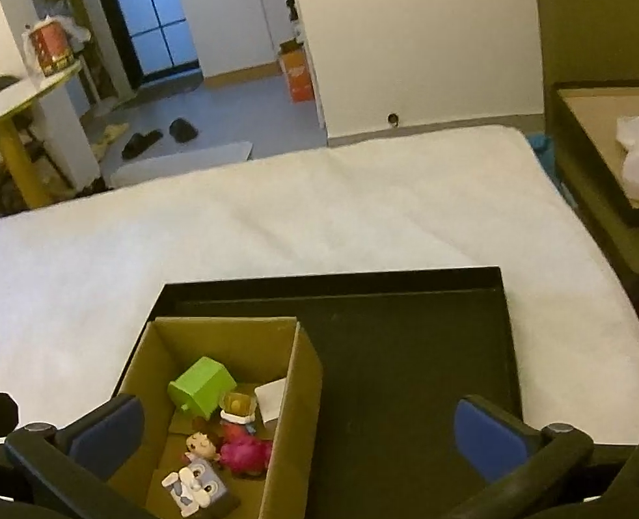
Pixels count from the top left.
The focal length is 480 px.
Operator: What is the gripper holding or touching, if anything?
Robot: Nothing
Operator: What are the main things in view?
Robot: Cardboard box of small toys, black tray, white-covered surface, shoes, table
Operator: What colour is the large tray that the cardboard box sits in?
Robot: The large tray is black.
Operator: quick q: pixel (x=315, y=449) under 900 millimeters from the cam? Reply YES or NO.
Robot: YES.
Operator: Distance of the bare tray floor @ (x=415, y=372) from the lens?
Robot: ~472 millimeters.
Operator: Distance of the bare tray floor @ (x=415, y=372) relative to pixel (x=62, y=404)?
Robot: ~426 millimeters.
